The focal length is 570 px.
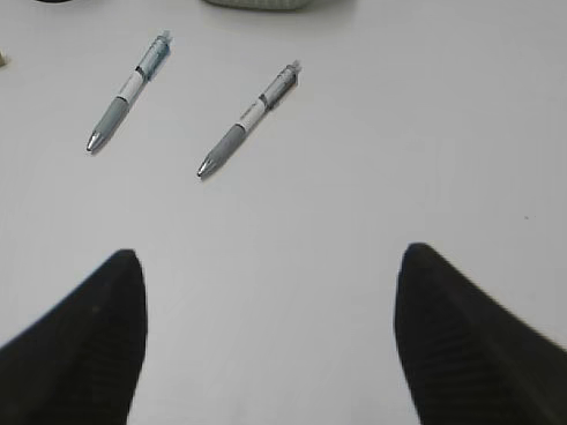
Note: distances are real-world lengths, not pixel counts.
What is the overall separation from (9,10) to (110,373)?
53.2cm

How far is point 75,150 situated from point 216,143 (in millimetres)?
107

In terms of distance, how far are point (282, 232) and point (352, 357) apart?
9.6 centimetres

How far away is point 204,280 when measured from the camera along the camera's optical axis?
14.64 inches

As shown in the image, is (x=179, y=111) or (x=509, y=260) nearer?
(x=509, y=260)

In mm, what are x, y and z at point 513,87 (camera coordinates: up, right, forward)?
(105, 193, 474)

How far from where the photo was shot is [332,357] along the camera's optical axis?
1.133ft

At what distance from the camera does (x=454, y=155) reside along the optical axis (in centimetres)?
43.3

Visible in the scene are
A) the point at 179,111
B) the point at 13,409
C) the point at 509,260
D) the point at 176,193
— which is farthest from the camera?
the point at 179,111

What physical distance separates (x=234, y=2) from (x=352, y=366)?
0.35 m

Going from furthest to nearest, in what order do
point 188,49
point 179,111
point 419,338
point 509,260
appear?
point 188,49 → point 179,111 → point 509,260 → point 419,338

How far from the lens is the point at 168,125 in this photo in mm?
448

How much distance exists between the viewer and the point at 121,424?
0.352 ft

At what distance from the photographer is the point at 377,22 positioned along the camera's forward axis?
0.52 metres

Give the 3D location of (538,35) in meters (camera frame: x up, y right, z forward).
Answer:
(0.162, 0.232, 0.511)

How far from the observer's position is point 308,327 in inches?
13.98

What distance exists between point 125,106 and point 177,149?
62 mm

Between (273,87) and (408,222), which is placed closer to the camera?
(408,222)

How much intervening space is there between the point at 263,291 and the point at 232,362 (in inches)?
1.90

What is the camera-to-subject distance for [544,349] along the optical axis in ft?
0.27

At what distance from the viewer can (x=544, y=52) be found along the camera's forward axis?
0.50m

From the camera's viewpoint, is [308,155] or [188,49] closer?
[308,155]

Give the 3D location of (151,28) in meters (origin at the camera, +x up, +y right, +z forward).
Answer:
(0.170, -0.122, 0.515)
